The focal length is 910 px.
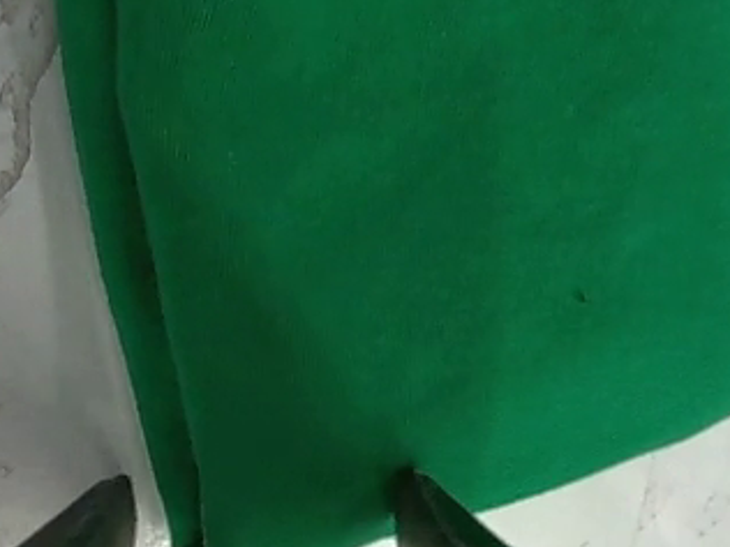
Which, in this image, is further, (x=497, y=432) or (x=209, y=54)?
(x=497, y=432)

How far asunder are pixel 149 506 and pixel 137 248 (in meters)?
0.05

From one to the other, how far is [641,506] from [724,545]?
0.04 m

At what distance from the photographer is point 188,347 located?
0.13m

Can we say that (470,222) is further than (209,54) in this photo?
Yes

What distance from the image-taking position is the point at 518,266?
14.4cm

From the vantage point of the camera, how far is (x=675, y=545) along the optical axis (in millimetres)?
233

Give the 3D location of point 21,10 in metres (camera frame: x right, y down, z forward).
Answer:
(-0.043, -0.033, 0.114)

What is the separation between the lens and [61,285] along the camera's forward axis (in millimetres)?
128

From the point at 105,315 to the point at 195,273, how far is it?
1.9 cm

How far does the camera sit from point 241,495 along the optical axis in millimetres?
138

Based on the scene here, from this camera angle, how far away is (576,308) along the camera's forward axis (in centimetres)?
15.2

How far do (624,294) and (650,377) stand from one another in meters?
0.02

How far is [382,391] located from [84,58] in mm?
65

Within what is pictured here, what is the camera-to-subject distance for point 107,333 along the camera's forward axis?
13.5 centimetres

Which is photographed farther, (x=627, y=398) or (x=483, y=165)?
(x=627, y=398)

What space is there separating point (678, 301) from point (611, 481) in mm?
63

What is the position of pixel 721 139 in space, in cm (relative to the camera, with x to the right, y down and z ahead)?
(5.6, -2.1, 15.3)

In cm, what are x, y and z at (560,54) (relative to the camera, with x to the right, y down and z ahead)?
(2.7, -3.0, 13.5)

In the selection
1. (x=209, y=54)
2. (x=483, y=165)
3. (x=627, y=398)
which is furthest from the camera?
(x=627, y=398)

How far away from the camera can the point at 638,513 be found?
22.0 centimetres

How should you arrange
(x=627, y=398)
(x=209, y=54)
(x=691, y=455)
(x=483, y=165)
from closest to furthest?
(x=209, y=54) < (x=483, y=165) < (x=627, y=398) < (x=691, y=455)

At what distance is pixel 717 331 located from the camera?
0.565 ft
